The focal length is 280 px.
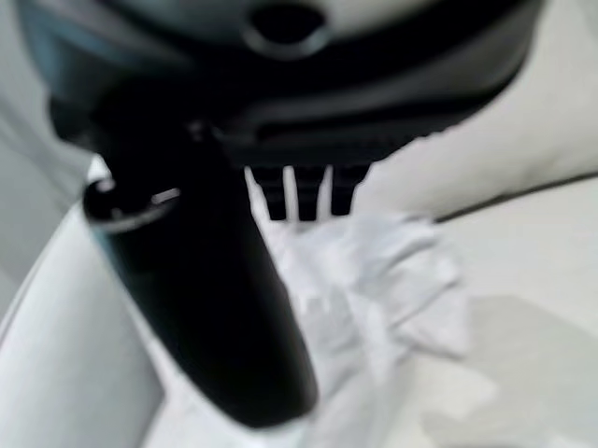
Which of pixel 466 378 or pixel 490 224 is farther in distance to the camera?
pixel 490 224

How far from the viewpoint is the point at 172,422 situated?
281 millimetres

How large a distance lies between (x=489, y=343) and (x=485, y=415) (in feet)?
0.176

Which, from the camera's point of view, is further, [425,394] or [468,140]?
[468,140]

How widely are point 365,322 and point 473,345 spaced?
0.266 ft

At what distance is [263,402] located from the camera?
75mm

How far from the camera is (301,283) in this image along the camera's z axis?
12.10 inches

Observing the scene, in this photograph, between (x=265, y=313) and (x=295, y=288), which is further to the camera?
(x=295, y=288)

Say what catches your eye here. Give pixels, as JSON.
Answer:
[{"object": "crumpled cloth", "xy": [374, 281]}]

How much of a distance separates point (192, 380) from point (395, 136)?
76 millimetres

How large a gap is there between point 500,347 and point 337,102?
23.5 centimetres

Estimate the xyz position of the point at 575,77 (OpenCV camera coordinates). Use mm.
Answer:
(287, -162, 288)

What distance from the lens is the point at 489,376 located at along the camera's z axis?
0.639 ft

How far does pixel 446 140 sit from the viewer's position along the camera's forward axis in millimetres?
309

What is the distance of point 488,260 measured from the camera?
0.905 feet

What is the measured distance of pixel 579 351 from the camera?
0.597ft

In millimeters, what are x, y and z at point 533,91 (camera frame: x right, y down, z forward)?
(245, -149, 294)

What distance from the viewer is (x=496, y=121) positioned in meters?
0.303
